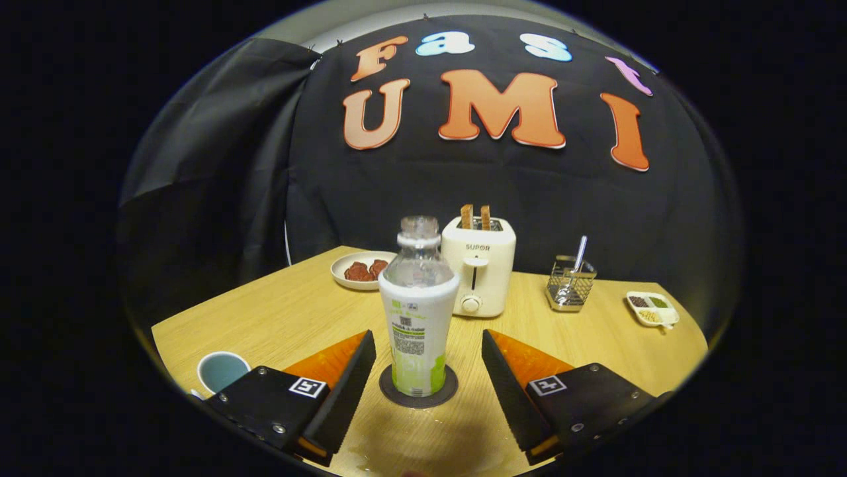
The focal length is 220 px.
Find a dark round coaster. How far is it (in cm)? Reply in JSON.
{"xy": [407, 401], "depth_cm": 16.8}
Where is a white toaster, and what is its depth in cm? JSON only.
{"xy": [478, 250], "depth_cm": 29.0}
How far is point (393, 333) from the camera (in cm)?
14.3
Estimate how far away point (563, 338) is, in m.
0.262
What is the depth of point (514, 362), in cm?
9.4
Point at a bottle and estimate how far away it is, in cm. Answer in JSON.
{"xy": [419, 280], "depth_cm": 12.8}
